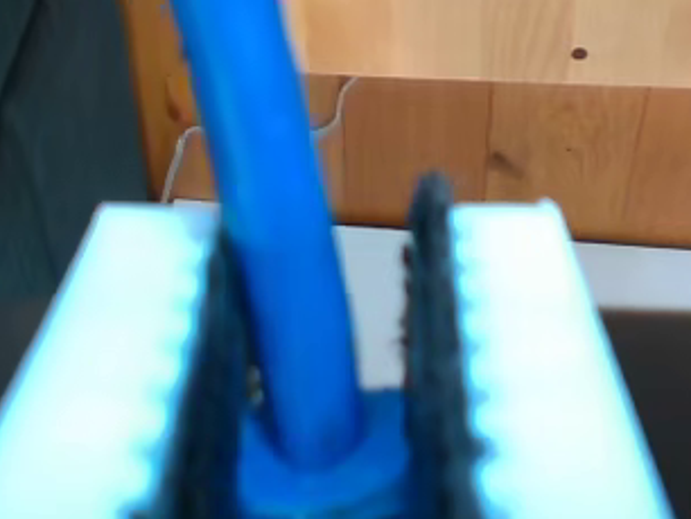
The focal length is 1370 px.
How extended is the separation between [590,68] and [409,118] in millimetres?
1264

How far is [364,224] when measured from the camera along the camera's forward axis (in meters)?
2.12

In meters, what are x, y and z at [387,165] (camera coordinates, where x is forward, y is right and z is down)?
(2.020, 0.062, -0.138)

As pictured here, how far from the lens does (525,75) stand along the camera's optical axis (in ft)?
2.26

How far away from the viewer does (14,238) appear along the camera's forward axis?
1349 mm

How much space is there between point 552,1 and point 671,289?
4.652ft

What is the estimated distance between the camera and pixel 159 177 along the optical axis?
2079 millimetres

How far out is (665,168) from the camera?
75.75 inches

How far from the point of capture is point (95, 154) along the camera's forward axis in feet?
5.50

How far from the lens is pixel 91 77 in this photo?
1.64m

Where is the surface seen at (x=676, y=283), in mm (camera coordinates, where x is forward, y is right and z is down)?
(2013, 485, 35)

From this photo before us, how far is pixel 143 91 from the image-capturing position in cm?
194.5

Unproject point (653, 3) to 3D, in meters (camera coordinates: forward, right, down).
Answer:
(0.645, 0.145, -0.120)

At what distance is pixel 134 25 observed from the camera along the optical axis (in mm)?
1857
